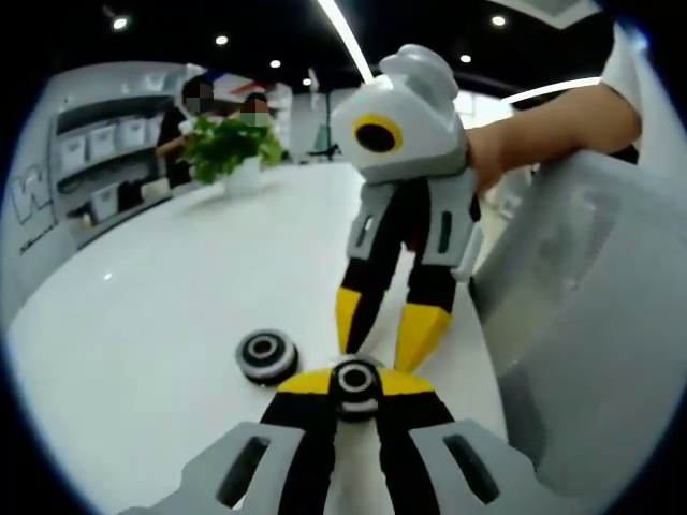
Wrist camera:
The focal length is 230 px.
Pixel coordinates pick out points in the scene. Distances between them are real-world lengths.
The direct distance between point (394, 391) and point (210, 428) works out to 4.7 in.
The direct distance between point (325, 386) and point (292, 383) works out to 0.6 in.
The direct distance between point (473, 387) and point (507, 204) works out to 89.1 in.
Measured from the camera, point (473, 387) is 4.9 in away.
